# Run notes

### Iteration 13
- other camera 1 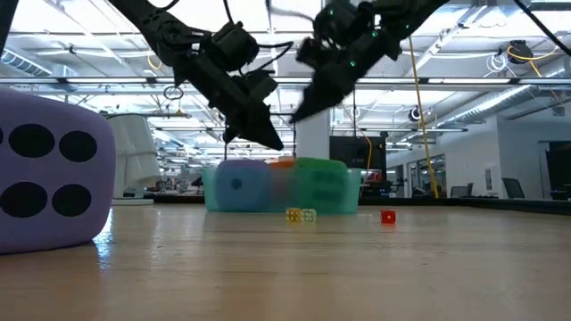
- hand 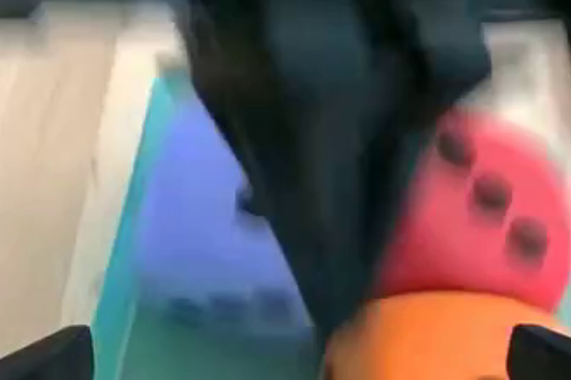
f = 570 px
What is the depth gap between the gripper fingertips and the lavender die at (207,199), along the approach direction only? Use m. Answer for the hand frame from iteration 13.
0.100 meters.

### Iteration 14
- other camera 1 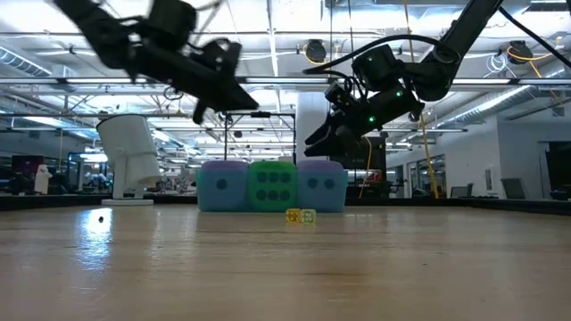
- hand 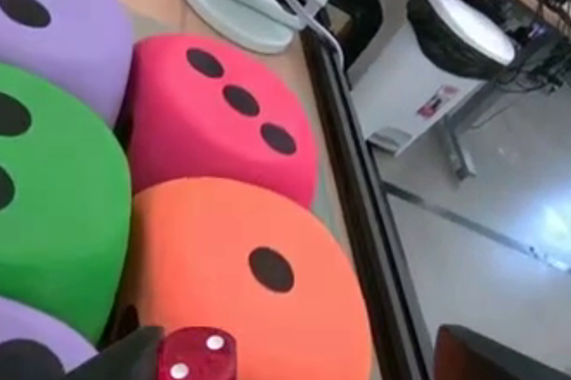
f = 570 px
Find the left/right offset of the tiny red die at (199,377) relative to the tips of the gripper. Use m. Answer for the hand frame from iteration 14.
Left 0.019 meters.
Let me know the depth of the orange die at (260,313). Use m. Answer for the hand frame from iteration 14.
0.160 meters.
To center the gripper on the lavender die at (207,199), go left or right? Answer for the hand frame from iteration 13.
Left.
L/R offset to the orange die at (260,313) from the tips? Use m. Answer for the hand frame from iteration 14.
Left 0.007 meters.
